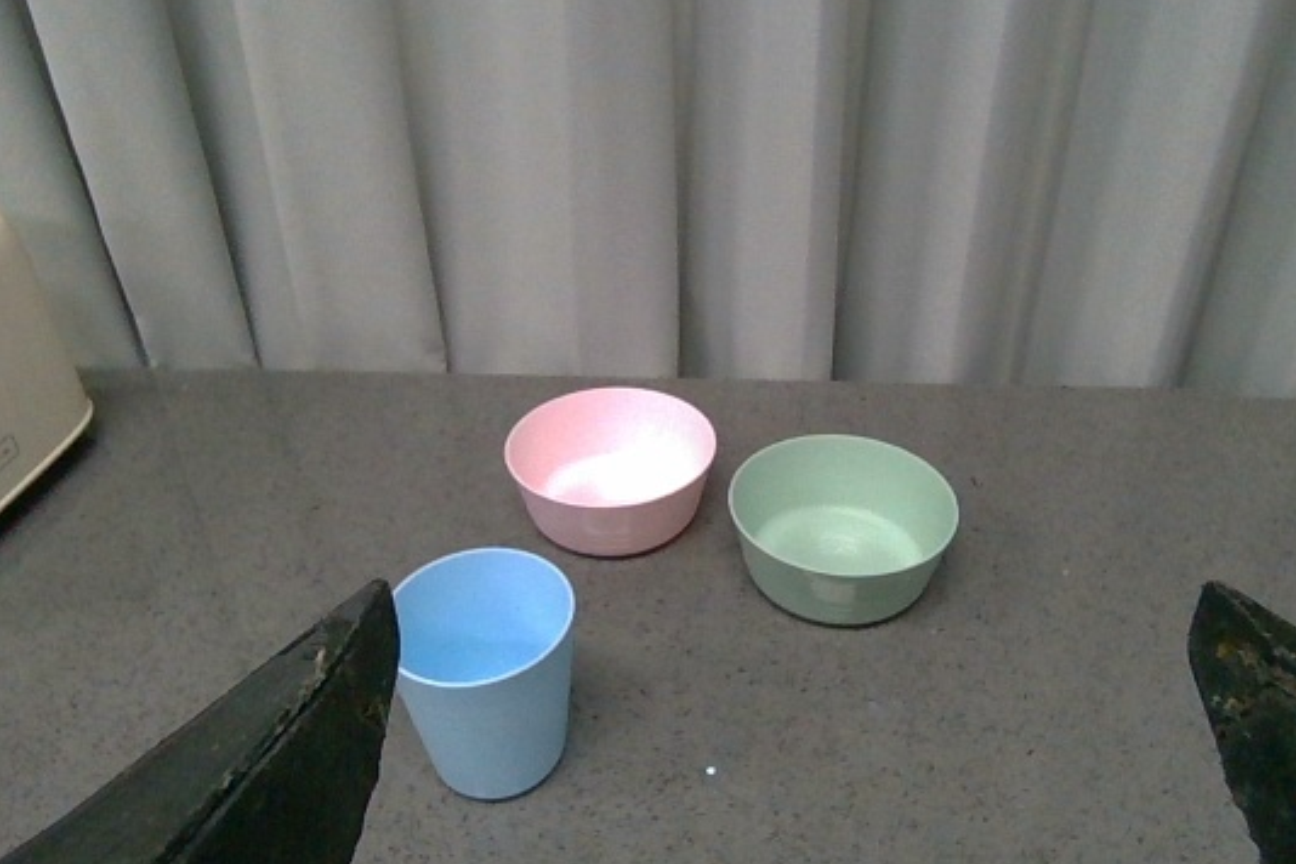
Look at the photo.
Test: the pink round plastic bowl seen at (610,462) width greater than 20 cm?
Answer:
No.
